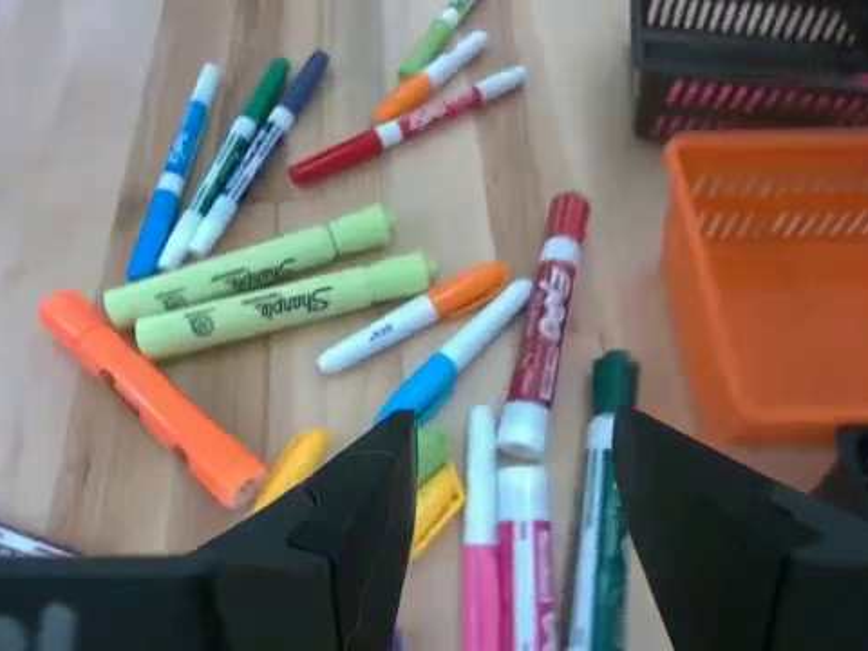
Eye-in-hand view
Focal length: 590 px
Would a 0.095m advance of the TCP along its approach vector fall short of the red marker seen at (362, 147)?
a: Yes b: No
a
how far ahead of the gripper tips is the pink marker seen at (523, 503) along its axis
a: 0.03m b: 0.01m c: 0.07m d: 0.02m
c
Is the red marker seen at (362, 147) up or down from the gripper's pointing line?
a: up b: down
a
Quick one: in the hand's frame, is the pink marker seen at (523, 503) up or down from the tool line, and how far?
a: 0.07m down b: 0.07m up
a
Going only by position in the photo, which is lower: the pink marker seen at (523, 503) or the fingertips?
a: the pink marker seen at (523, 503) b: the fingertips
a
